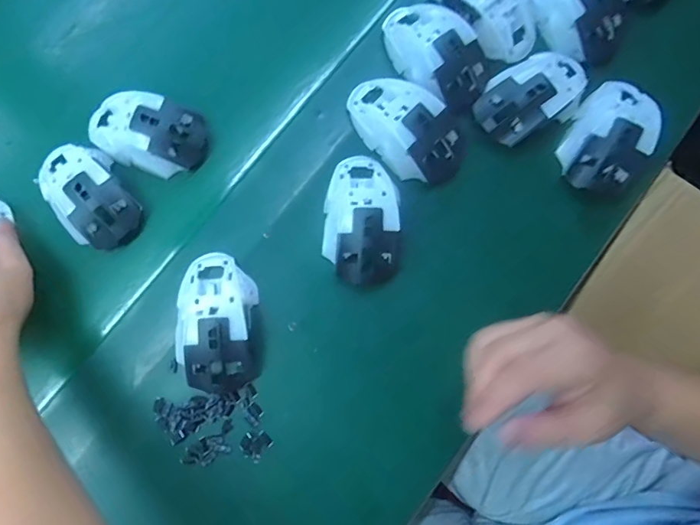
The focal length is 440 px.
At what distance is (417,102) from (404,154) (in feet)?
0.152

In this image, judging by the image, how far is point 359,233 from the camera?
0.373 meters

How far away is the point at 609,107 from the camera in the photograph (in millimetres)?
417

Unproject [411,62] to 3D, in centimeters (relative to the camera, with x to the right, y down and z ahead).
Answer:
(5.6, -18.7, 41.7)

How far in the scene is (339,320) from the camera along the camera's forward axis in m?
0.390

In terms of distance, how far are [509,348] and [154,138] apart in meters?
0.338

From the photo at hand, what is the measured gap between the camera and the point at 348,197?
14.96 inches

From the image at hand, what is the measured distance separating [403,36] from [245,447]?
397 millimetres

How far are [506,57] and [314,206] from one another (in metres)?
0.237

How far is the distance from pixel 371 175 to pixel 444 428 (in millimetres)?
227

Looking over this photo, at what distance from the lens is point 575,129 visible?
1.391 ft

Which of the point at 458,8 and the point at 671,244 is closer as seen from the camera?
the point at 458,8

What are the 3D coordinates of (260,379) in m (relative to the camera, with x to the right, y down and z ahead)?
(-0.078, 0.102, 0.374)

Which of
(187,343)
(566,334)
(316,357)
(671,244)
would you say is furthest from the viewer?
(671,244)

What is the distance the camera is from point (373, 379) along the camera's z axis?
0.386 meters

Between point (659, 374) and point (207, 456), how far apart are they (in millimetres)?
351

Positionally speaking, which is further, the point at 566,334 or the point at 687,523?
the point at 687,523

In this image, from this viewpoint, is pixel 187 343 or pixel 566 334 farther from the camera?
pixel 187 343

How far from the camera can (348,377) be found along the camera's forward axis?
38.6 centimetres

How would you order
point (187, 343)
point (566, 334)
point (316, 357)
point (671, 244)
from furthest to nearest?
1. point (671, 244)
2. point (316, 357)
3. point (187, 343)
4. point (566, 334)

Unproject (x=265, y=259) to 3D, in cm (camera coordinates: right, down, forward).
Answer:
(-8.1, -0.2, 40.7)

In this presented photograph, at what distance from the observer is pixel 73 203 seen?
36.3 cm

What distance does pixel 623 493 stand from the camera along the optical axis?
16.95 inches
